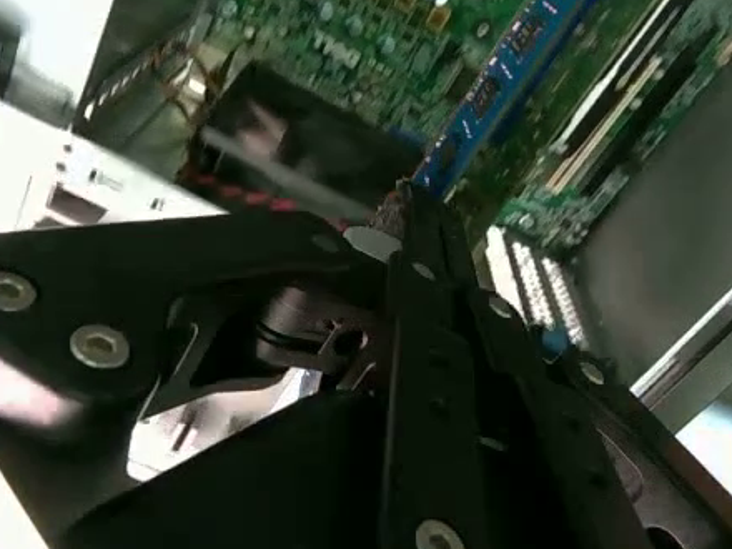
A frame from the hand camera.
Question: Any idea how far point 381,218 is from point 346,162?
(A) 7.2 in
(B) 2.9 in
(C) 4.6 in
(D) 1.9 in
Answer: C

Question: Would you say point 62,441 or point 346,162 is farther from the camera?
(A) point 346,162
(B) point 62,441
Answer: A

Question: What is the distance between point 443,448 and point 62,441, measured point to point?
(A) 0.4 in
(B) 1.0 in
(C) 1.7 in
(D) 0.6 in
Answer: C

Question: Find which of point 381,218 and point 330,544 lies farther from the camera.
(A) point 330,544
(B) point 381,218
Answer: B

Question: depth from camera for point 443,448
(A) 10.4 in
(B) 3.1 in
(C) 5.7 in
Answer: B

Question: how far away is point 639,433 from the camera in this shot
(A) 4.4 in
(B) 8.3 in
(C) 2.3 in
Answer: A

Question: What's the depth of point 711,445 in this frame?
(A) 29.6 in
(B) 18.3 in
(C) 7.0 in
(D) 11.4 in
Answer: B

